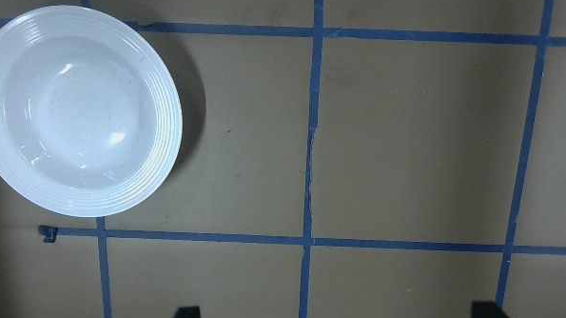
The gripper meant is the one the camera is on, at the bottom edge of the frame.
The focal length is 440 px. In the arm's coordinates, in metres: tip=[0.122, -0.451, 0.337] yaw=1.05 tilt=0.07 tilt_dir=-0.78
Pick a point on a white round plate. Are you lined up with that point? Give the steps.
White round plate: pixel (87, 116)
Going straight down, the gripper lands at: (317, 150)
Error right in the image ≈ -0.255 m
Error up in the image ≈ 0.044 m
Image right, in the arm's axes = (cos(yaw), sin(yaw)) = (cos(1.05), sin(1.05)) = (0.498, 0.867)
Image up, in the arm's axes = (-sin(yaw), cos(yaw)) = (-0.867, 0.498)
Move = error right · image right + error up · image up = -0.255 · (0.498, 0.867) + 0.044 · (-0.867, 0.498) = (-0.165, -0.199) m
New position = tip + move = (0.122, -0.451) + (-0.165, -0.199) = (-0.043, -0.650) m
Distance to move = √((-0.165)² + (-0.199)²) = 0.259 m
Lined up (within 0.02 m)? 0.259 ≥ 0.02, so no
